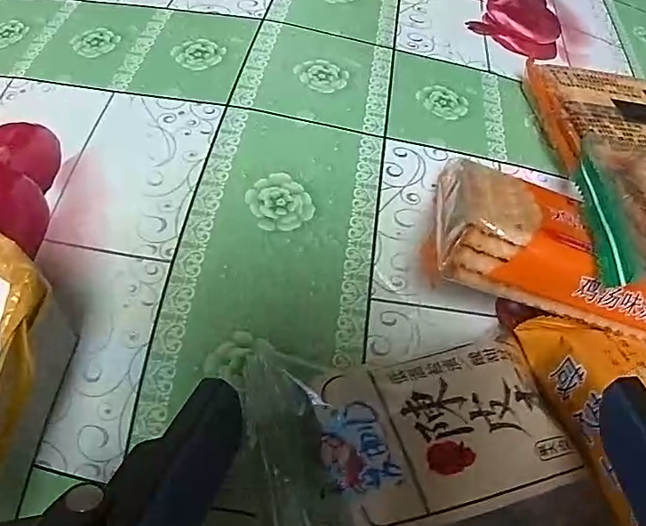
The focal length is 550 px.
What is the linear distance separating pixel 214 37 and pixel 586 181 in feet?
0.525

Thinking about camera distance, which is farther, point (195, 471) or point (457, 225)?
point (457, 225)

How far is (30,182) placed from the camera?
0.168 meters

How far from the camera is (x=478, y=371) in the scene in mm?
117

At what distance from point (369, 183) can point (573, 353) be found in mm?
91

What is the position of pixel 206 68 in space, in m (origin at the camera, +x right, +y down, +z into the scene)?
(-0.048, -0.076, 0.206)

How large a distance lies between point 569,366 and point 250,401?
8.4cm

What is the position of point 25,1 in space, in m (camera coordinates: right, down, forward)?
(-0.152, -0.122, 0.218)

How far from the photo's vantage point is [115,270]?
15.8 centimetres

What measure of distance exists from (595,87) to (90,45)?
0.222 metres

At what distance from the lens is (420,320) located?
0.537 ft

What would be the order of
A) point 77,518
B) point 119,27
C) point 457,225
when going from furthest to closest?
point 119,27 > point 457,225 > point 77,518

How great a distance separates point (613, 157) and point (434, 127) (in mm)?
72

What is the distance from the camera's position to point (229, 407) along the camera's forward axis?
0.108m

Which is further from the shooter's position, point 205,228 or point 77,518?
point 205,228

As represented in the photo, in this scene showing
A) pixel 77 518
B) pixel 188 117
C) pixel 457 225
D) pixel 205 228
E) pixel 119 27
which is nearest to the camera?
pixel 77 518

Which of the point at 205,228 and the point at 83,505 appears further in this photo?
the point at 205,228

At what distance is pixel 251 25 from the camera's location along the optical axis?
0.737 feet

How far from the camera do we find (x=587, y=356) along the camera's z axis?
13.0 cm

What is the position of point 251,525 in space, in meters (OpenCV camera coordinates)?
(-0.020, 0.066, 0.127)

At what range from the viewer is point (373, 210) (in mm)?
182

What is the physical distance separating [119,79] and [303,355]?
0.130 metres

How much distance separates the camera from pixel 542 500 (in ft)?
0.330
